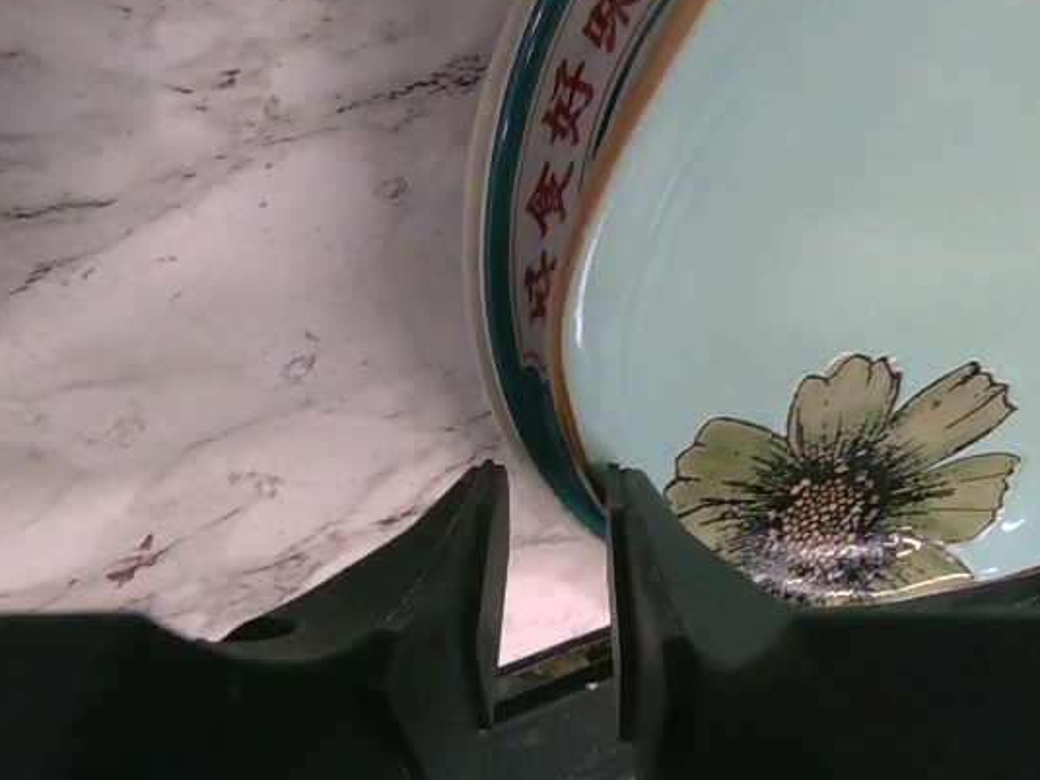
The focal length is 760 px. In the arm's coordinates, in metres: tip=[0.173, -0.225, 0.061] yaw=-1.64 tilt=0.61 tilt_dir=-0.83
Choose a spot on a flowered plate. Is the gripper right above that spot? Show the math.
Flowered plate: at (881, 292)
Spot straight below the gripper: (527, 448)
Offset right in the image: about 0.070 m
Offset up in the image: about 0.032 m
Image right, in the arm's axes = (cos(yaw), sin(yaw)) = (cos(-1.64), sin(-1.64)) = (-0.069, -0.998)
Image up, in the arm's axes = (-sin(yaw), cos(yaw)) = (0.998, -0.069)
Move = offset right * image right + offset up * image up = 0.070 * (-0.069, -0.998) + 0.032 * (0.998, -0.069) = (0.027, -0.072) m
New position = tip + move = (0.173, -0.225) + (0.027, -0.072) = (0.200, -0.297) m
Length of the move = sqrt(0.027^2 + (-0.072)^2) = 0.077 m
Lined up (within 0.02 m)? 0.077 >= 0.02, so no
